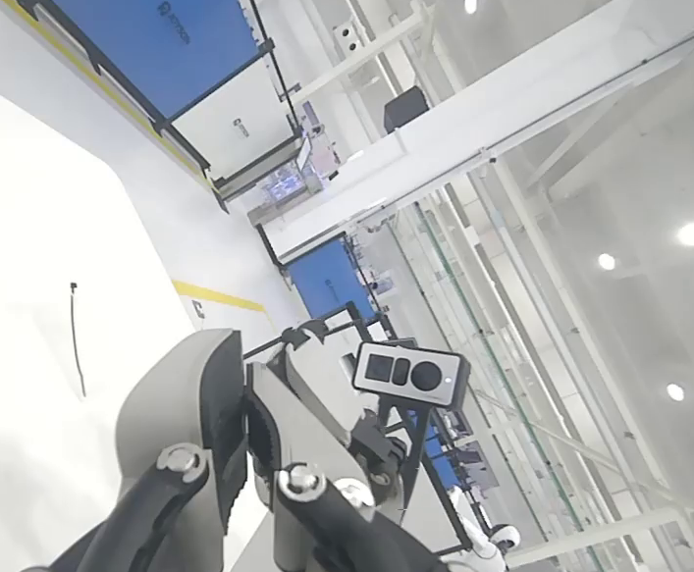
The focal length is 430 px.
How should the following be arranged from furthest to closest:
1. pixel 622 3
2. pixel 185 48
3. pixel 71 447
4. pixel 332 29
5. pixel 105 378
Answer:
1. pixel 332 29
2. pixel 622 3
3. pixel 185 48
4. pixel 105 378
5. pixel 71 447

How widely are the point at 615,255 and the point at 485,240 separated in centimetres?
103.5

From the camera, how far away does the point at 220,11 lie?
2.066 metres

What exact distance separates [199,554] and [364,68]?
4835 millimetres

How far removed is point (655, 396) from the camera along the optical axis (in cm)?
423.2

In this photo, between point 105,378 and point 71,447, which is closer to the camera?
point 71,447

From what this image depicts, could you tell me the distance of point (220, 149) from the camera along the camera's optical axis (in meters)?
2.876

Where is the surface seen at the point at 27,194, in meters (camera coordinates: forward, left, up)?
(0.381, 0.317, 0.092)

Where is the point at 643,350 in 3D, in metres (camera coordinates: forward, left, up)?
(4.168, -2.226, -0.585)

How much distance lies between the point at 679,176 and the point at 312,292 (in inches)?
93.66

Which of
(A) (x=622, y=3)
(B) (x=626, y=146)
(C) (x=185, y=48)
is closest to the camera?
(C) (x=185, y=48)

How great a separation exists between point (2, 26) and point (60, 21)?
356 mm

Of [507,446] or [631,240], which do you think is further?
[507,446]

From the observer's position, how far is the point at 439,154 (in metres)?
3.155

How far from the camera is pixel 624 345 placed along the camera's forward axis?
4302 mm

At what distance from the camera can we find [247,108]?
2.709 m

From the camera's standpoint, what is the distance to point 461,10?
4.393 metres

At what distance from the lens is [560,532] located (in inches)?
181.05

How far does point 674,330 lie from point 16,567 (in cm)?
441.2

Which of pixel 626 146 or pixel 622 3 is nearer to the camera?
pixel 622 3

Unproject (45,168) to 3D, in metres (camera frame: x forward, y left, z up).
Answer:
(0.431, 0.333, 0.131)

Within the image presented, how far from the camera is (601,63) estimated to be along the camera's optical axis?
3.012 m

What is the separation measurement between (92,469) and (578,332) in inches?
186.12
